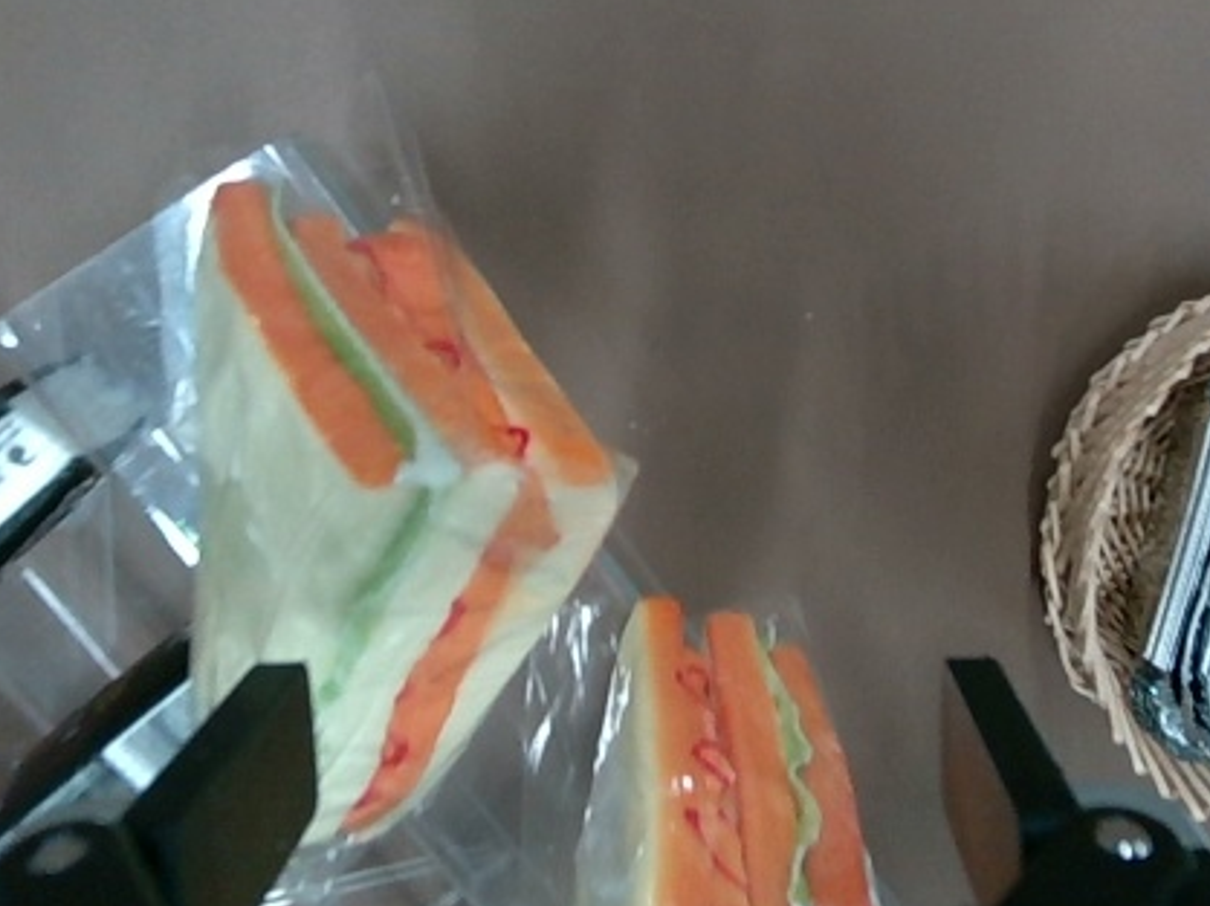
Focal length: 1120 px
Work out how far the sandwich @ [409, 493] is from the camera's viewpoint. Round it. Reply in plain English. -> The depth of the sandwich @ [409, 493] is 16 centimetres.
From the image, estimate how long the sandwich @ [409, 493] really is. Round it. Reply in plain English. -> From one end to the other, the sandwich @ [409, 493] is roughly 13 centimetres.
